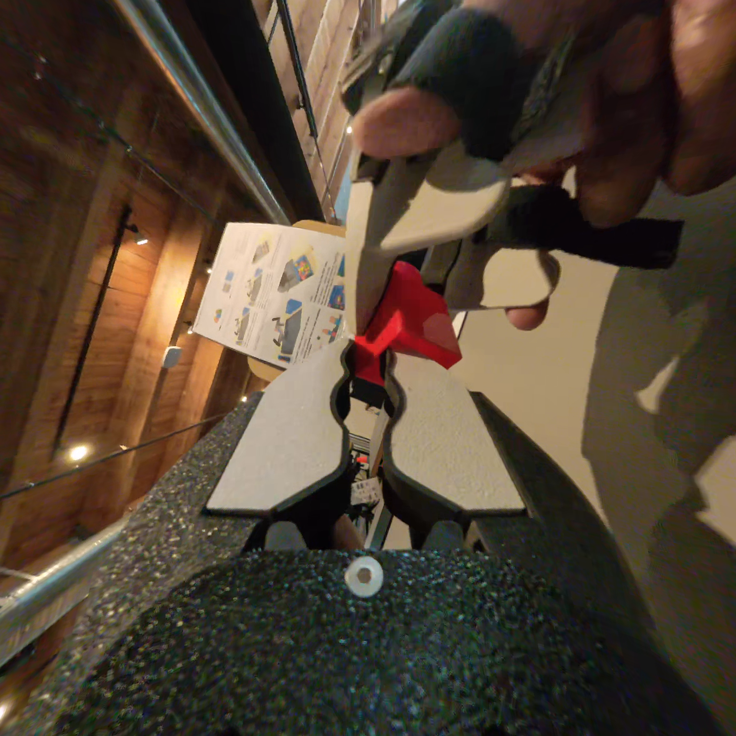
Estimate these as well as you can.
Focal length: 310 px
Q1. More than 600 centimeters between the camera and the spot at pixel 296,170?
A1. No.

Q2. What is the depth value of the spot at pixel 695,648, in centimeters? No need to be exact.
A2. 9

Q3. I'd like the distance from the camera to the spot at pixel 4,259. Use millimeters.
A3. 2012

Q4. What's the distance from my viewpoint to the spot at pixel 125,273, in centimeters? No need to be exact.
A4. 300

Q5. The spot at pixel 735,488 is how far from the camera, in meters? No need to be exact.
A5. 0.09

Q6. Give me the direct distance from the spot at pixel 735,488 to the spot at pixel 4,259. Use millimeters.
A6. 3222

